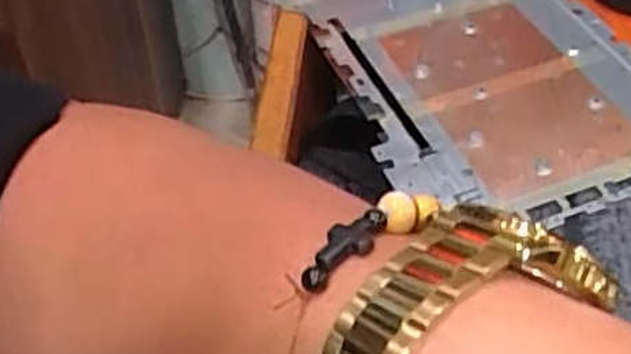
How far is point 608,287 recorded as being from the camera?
178 mm

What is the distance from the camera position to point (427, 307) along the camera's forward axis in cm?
16.4

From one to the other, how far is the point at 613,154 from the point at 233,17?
1.206 m

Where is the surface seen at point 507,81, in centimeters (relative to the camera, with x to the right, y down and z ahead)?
(9.5, -4.7, 41.2)

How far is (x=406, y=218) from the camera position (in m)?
0.196

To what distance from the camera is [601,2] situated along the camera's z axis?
0.467 metres

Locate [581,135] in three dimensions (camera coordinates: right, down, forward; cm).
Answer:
(12.0, -1.9, 37.5)

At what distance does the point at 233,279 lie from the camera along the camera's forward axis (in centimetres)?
19.9

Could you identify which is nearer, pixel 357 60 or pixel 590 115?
pixel 590 115

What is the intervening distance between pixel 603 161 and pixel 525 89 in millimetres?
61

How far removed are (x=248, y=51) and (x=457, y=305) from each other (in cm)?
144.2

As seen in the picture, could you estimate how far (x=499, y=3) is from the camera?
0.458 m

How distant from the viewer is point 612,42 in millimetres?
430

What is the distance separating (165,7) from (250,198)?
1.398 metres

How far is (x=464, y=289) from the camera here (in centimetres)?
16.5

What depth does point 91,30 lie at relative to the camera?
1094 millimetres

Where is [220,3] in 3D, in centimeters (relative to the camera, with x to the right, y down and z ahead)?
(-16.7, -30.6, 150.3)

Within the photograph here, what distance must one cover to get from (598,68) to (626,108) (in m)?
0.037

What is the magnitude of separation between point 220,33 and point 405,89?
1.224 meters
